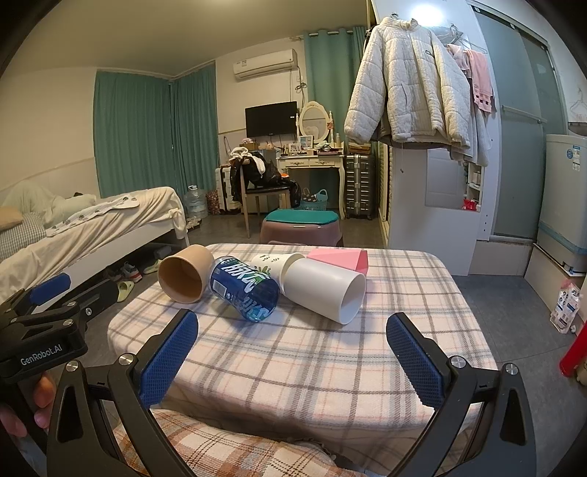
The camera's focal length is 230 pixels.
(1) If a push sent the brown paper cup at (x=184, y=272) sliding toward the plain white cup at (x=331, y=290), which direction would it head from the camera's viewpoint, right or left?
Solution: right
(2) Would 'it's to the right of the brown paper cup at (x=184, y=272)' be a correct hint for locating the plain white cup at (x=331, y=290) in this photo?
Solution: yes
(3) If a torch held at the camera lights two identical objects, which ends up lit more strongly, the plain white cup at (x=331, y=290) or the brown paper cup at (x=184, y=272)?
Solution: the plain white cup
